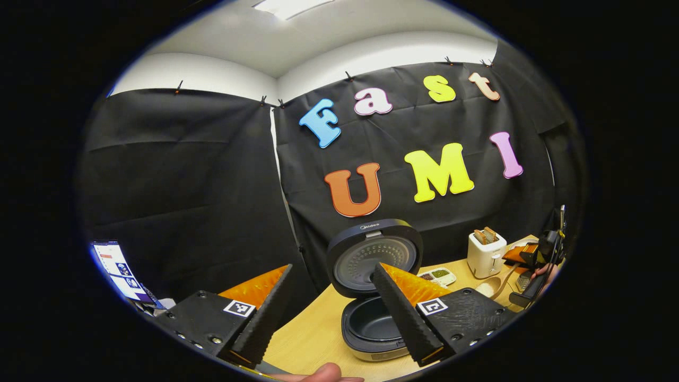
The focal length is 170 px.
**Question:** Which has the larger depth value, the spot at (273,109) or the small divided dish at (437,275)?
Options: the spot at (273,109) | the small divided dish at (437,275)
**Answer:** the spot at (273,109)

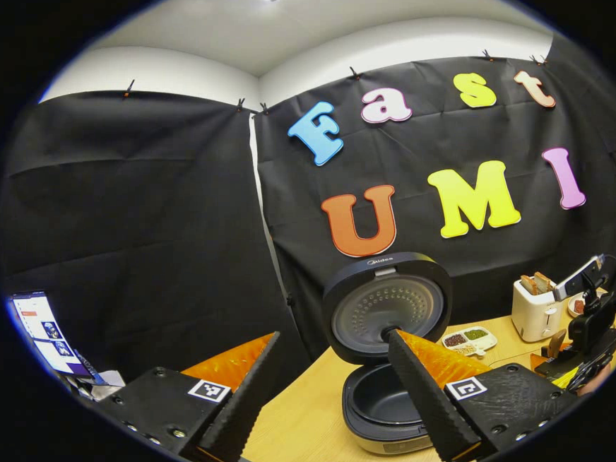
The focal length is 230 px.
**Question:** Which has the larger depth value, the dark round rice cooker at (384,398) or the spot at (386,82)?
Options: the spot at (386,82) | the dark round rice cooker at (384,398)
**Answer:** the spot at (386,82)

